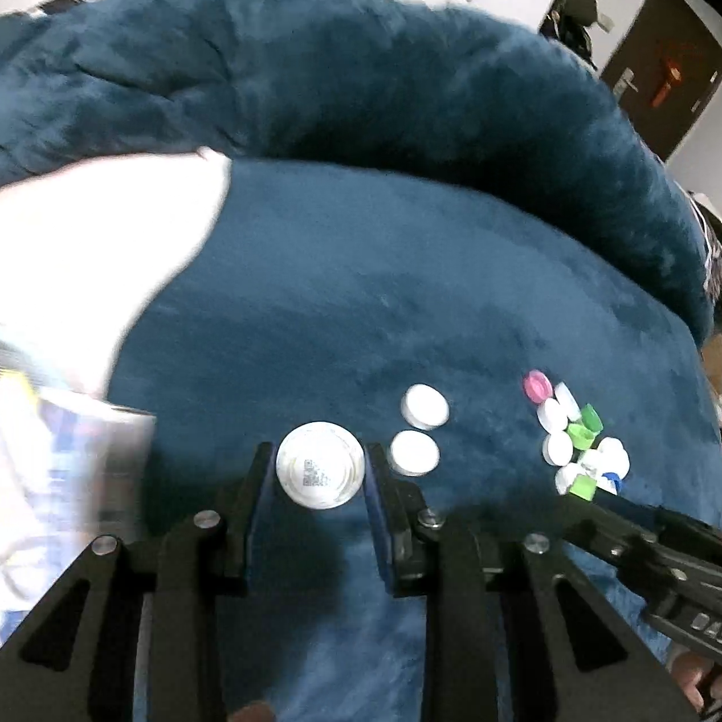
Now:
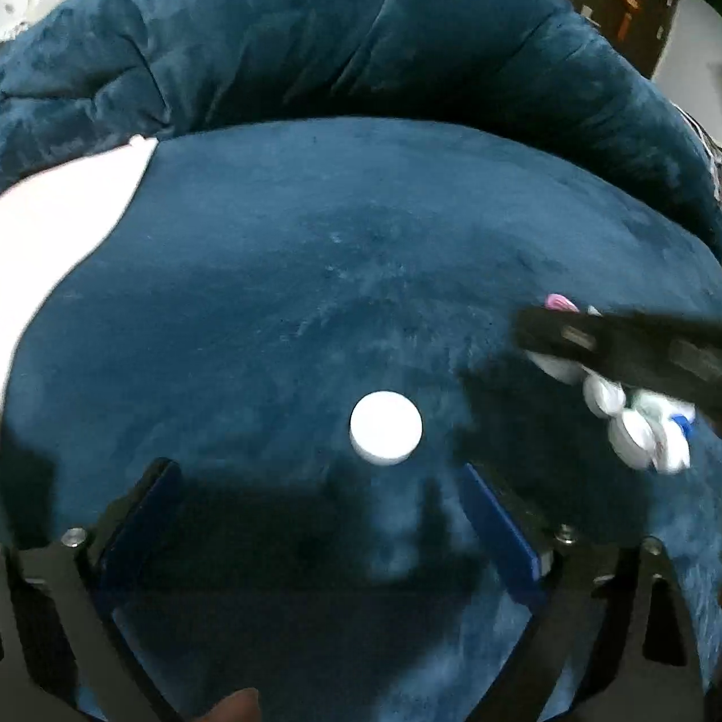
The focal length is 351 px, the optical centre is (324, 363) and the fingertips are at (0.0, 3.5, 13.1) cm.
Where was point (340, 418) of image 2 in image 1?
[384, 445]
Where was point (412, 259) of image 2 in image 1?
[439, 330]
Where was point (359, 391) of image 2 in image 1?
[397, 428]
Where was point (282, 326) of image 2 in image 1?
[344, 372]
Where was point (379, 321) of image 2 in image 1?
[413, 379]
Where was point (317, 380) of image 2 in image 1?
[369, 416]
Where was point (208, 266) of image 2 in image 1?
[283, 306]
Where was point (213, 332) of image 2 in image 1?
[291, 367]
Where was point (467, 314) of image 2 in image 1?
[472, 380]
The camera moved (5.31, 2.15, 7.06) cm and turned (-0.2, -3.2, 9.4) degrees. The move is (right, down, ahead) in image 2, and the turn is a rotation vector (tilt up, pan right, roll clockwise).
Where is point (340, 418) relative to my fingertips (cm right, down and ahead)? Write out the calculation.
Same point in image 1: (384, 445)
Lens distortion: small
With the camera's turn undone = (384, 445) rotated by (0.2, 3.2, -9.4) degrees = (417, 432)
Shift in x = 417 - 340 = 77 px
Pixels from centre = 417 - 324 = 93 px
Depth = (focal length · move right - pixels from centre · move ahead) / shift = (351 · 5.31 - 93 · 7.06) / 77 = (1863.81 - 656.58) / 77 = 1207.23 / 77 = 15.7 cm
Right of the camera = (x - centre x) · depth / focal length = (340 - 324) · 15.7 / 351 = 0.7 cm
Down from the camera = (y - centre y) · depth / focal length = (418 - 363) · 15.7 / 351 = 2.5 cm
From the fingertips = (right, down, depth) - fingertips = (0.7, 2.5, 15.7) - (0.0, 3.5, 13.1) = (0.7, -1.0, 2.6) cm
Between the fingers? no
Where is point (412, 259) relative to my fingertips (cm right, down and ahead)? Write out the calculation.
Same point in image 1: (439, 330)
Lens distortion: small
With the camera's turn undone = (439, 330) rotated by (0.2, 3.2, -9.4) degrees = (454, 308)
Shift in y = 308 - 259 = 49 px
Pixels from centre = 308 - 363 = -55 px
Depth = (focal length · move down - pixels from centre · move ahead) / shift = (351 · 2.15 - (-55) · 7.06) / 49 = (754.65 - (-388.3)) / 49 = 1142.95 / 49 = 23.3 cm
Right of the camera ≈ 6.1 cm
Down from the camera ≈ -7.3 cm
From the fingertips = (right, down, depth) - fingertips = (6.1, -7.3, 23.3) - (0.0, 3.5, 13.1) = (6.1, -10.8, 10.2) cm
Between the fingers? no
